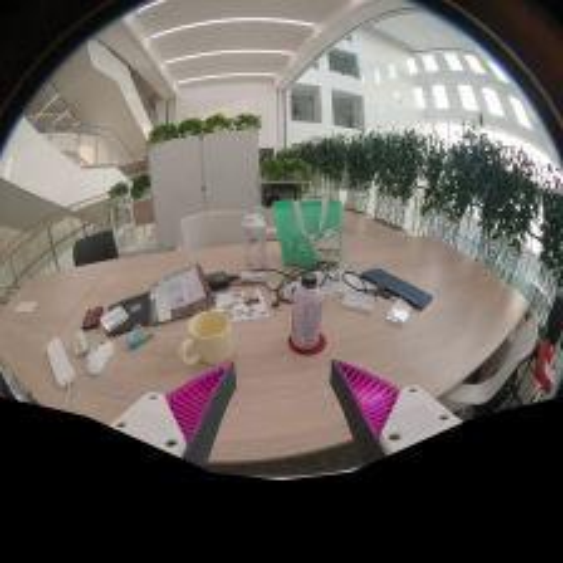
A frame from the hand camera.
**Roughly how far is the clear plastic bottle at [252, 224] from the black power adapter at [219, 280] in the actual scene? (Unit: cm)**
My estimate is 22.0 centimetres.

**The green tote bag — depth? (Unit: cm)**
80.1 centimetres.

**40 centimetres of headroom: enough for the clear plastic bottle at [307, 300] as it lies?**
yes

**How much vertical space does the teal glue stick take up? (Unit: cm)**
I'd say 1.8 centimetres.

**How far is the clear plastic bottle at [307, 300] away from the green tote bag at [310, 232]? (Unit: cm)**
They're about 43.9 centimetres apart.

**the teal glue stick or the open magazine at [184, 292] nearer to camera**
The teal glue stick.

